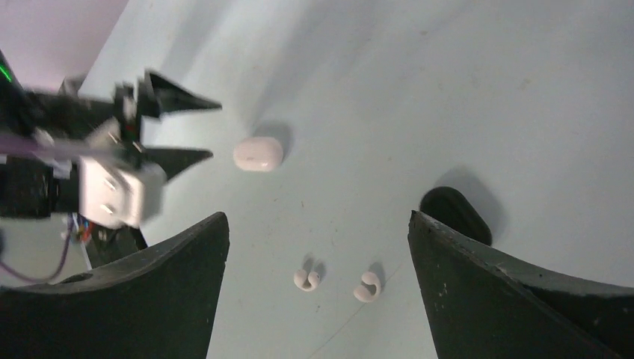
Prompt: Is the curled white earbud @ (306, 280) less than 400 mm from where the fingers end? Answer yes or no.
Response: yes

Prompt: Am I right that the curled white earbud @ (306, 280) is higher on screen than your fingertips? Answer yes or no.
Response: no

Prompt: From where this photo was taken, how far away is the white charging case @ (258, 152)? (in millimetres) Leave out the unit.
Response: 381

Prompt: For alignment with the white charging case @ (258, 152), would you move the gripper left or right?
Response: left

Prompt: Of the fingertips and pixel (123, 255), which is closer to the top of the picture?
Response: the fingertips

